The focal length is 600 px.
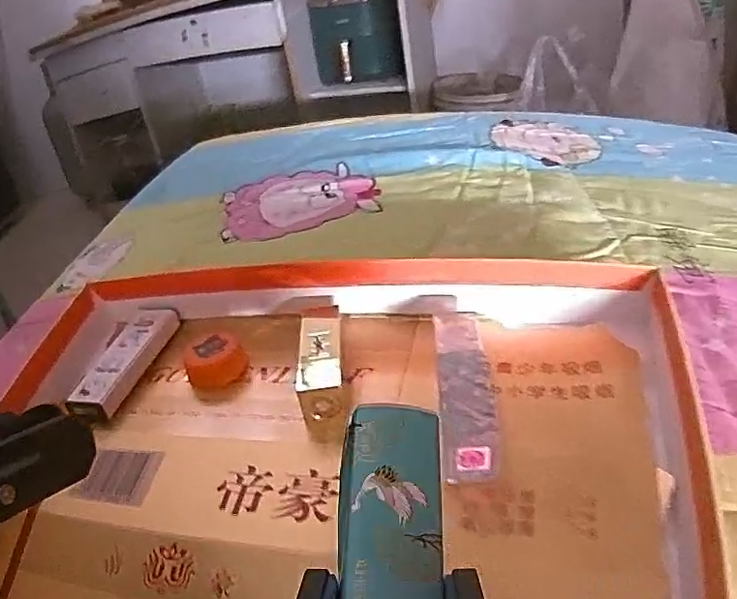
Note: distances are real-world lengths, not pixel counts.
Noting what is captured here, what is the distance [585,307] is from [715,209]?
0.176m

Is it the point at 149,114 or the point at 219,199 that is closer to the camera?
the point at 219,199

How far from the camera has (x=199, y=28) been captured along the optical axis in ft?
5.005

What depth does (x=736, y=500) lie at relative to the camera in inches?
7.13

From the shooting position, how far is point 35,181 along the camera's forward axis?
255.0cm

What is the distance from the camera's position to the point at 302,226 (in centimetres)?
39.3

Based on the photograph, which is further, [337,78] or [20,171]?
[20,171]

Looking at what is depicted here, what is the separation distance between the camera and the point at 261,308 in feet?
0.997

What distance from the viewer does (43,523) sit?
215 mm

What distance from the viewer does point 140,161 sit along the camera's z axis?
6.357 feet

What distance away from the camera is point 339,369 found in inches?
9.48

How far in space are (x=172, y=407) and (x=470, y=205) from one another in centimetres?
22.2

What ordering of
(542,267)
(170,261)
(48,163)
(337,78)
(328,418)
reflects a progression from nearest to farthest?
(328,418) < (542,267) < (170,261) < (337,78) < (48,163)

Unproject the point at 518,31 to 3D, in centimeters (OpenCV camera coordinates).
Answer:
(46.3, -89.4, 177.1)

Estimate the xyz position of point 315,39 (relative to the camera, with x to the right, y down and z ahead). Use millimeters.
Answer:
(-155, -758, 1607)

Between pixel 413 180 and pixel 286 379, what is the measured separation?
208 millimetres

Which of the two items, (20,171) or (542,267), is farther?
(20,171)

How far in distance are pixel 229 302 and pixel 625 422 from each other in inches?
7.89

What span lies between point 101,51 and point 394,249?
1.708 metres

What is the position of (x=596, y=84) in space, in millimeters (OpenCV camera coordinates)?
(507, -520, 1257)

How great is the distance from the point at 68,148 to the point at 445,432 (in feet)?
7.374

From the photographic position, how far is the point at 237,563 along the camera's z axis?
7.46 inches

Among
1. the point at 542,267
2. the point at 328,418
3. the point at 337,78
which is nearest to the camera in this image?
the point at 328,418
